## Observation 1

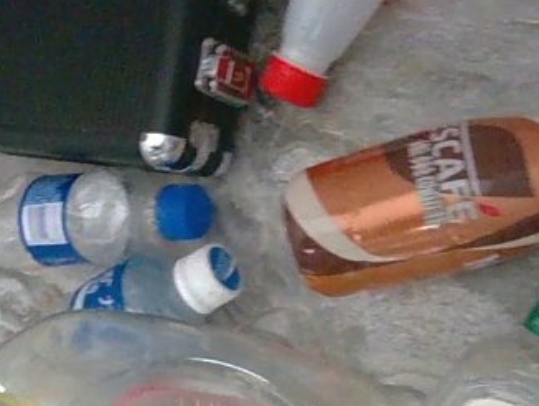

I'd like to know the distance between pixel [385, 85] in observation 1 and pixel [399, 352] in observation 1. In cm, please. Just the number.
12.7
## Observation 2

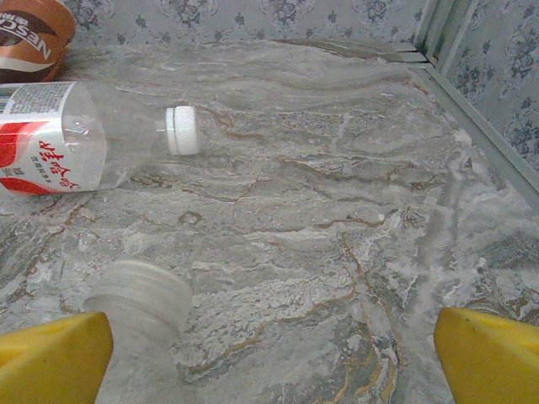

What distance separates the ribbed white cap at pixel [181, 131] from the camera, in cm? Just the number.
20.7
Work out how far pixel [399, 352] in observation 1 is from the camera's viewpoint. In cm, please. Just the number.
30.5
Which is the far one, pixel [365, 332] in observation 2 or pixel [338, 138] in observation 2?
pixel [338, 138] in observation 2
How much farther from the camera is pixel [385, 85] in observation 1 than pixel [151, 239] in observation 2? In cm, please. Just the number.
12.6
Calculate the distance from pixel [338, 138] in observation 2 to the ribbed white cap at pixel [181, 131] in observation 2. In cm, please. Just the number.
12.8
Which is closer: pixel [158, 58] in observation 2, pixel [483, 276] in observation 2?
pixel [483, 276] in observation 2
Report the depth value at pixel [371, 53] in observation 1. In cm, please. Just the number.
33.1
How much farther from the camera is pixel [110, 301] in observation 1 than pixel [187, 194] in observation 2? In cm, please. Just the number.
9.2
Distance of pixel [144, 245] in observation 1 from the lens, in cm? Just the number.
34.6
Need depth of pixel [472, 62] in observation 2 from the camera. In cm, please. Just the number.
39.3
